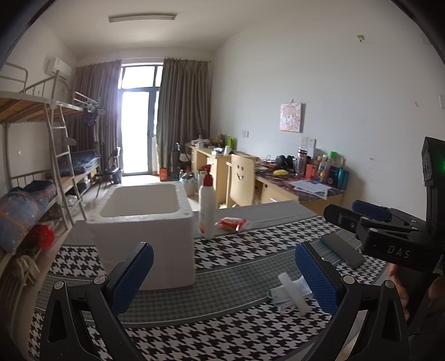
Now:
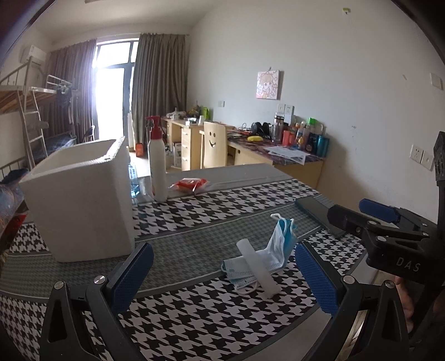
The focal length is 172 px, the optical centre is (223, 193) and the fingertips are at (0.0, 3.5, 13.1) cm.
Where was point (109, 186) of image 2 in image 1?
[187, 235]
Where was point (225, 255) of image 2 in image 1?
[268, 285]
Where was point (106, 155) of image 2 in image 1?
[183, 209]
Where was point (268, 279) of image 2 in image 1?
[301, 302]
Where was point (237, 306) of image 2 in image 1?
[280, 322]
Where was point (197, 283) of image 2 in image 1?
[250, 307]
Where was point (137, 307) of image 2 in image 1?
[203, 327]
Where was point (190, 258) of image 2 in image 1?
[242, 288]
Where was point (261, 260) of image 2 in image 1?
[296, 288]
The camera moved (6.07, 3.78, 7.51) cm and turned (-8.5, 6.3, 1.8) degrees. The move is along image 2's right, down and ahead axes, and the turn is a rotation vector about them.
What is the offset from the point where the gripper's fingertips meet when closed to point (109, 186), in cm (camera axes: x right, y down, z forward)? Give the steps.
Same point in image 1: (187, 235)
Lens distortion: too large to triangulate
Estimated depth ≈ 17.9 cm
Right of the camera ≈ -14.1 cm
Down from the camera ≈ -0.9 cm
Offset = (right, down, depth) - fingertips = (-14.1, -0.9, 17.9) - (0.0, 3.5, 13.1) = (-14.1, -4.4, 4.8) cm
Would the fingertips close on that exact spot? no
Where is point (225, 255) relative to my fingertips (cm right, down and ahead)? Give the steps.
Same point in image 1: (268, 285)
Lens distortion: too large to triangulate
Estimated depth ≈ 26.9 cm
Right of the camera ≈ 0.2 cm
Down from the camera ≈ 10.1 cm
Offset = (right, down, depth) - fingertips = (0.2, 10.1, 26.9) - (0.0, 3.5, 13.1) = (0.2, 6.6, 13.8) cm
Would the fingertips close on that exact spot? no
